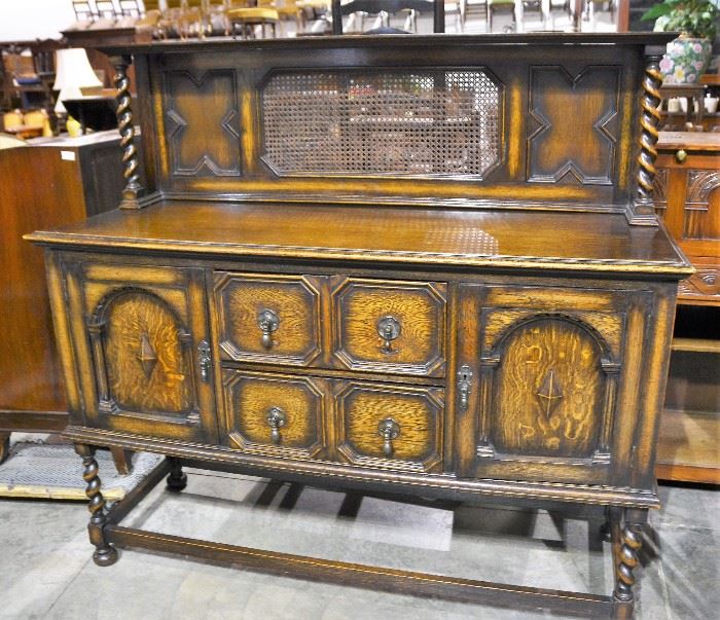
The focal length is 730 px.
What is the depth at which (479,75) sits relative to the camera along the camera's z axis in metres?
2.29

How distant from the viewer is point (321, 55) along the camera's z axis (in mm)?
2354

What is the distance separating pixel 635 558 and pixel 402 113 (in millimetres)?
1524

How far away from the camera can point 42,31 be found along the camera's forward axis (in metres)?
12.8

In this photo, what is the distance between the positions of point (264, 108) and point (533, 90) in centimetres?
88

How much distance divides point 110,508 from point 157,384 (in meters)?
0.76

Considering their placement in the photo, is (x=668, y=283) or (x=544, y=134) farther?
(x=544, y=134)

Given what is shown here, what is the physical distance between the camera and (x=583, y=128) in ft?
7.45

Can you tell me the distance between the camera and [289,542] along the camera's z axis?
2.61 m

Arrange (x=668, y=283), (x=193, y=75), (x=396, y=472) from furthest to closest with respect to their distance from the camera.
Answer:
(x=193, y=75)
(x=396, y=472)
(x=668, y=283)

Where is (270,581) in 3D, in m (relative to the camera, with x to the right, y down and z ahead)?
(-0.30, 0.91, 2.44)

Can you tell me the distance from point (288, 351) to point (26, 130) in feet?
15.2

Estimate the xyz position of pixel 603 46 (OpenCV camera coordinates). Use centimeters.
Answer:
(72, -78, 217)

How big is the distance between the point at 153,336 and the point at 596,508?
1.69 m

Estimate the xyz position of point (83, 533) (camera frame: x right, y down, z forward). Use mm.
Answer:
(-1026, 829, 2709)

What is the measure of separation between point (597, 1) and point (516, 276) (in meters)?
8.37

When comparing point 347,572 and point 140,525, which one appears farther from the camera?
point 140,525

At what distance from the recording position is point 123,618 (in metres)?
2.27

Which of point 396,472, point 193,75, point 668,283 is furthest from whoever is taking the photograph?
point 193,75

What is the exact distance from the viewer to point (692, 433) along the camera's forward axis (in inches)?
118

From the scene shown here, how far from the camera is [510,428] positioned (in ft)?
6.55

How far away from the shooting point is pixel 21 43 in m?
11.5
